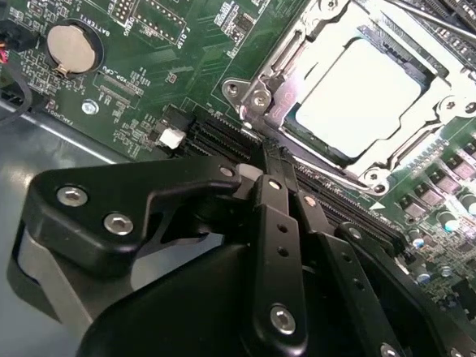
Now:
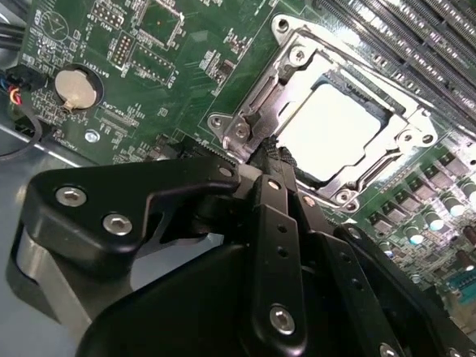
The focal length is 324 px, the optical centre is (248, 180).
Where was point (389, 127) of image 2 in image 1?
[430, 93]
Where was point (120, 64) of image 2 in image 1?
[123, 19]
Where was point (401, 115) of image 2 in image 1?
[444, 78]
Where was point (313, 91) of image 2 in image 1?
[345, 49]
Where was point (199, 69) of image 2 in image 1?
[214, 25]
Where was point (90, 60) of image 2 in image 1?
[88, 15]
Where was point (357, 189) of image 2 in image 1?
[388, 167]
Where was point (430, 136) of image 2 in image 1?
[475, 104]
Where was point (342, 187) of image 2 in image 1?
[372, 165]
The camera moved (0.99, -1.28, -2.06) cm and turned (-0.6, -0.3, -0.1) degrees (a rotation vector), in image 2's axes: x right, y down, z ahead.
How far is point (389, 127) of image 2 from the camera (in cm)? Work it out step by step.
Match in image 1: (430, 93)
Lens distortion: small
With the camera's turn undone = (430, 93) rotated by (0.6, 0.3, 0.1) degrees = (433, 89)
Parallax in x = 433 - 389 = 44 px
Pixels from centre = 433 - 248 = 185 px
Depth = (focal length * move right - pixels from centre * move ahead) / parallax = (324 * 0.99 - 185 * (-2.06)) / 44 = (320.76 - (-381.1)) / 44 = 701.86 / 44 = 16.0 cm
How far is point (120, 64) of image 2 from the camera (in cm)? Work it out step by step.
Match in image 1: (123, 19)
Lens distortion: small
With the camera's turn undone = (123, 19) rotated by (0.6, 0.3, 0.1) degrees = (125, 15)
Parallax in y = 15 - 64 = -49 px
Pixels from centre = 15 - 180 = -165 px
Depth = (focal length * move down - pixels from centre * move ahead) / parallax = (324 * (-1.28) - (-165) * (-2.06)) / (-49) = (-414.72 - 339.9) / (-49) = -754.62 / (-49) = 15.4 cm
